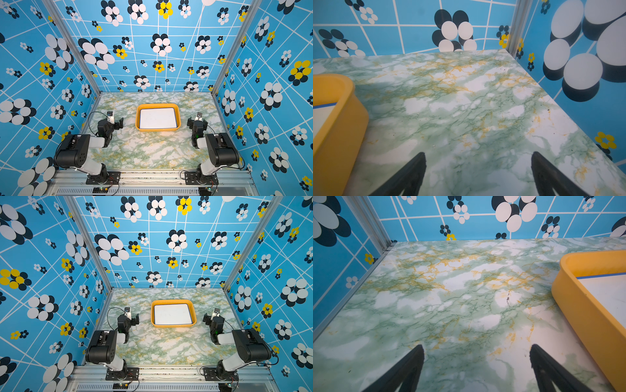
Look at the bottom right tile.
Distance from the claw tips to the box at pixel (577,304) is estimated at 174 mm.
